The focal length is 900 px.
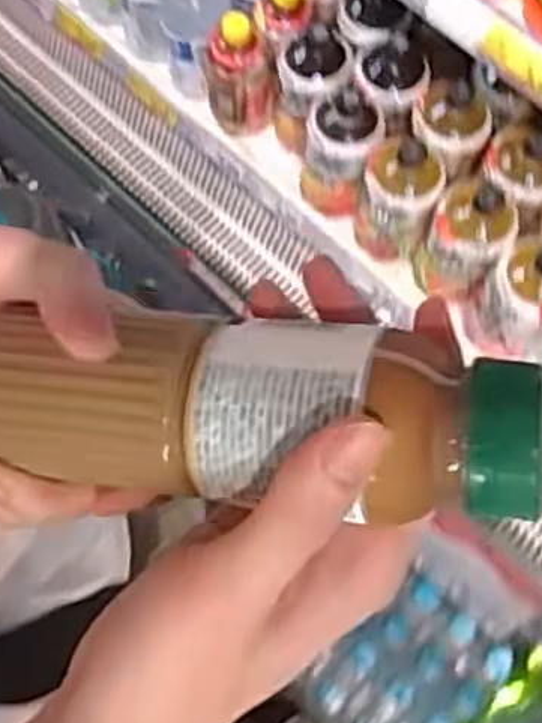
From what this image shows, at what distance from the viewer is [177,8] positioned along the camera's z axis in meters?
0.964

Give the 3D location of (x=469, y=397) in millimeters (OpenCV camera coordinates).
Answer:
(51, 8, 237)

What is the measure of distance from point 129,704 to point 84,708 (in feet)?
0.045

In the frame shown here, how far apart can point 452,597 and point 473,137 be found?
584mm

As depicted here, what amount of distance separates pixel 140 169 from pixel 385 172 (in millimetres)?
415

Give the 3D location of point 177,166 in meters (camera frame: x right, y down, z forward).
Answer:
(-0.125, -0.264, 1.188)

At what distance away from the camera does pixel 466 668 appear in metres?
1.179

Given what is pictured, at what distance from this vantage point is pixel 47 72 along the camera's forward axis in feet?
3.989

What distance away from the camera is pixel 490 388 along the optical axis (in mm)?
235

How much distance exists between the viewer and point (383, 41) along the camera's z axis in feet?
3.134

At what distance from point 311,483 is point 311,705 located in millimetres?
934

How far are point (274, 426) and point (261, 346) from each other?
0.073 feet

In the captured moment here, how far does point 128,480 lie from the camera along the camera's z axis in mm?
278

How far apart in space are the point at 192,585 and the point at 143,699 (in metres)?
0.035

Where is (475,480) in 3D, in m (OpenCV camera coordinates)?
(0.052, 0.029, 0.237)

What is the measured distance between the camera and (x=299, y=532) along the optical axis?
22.4 cm

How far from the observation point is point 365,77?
0.943 meters

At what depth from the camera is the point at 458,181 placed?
0.938m
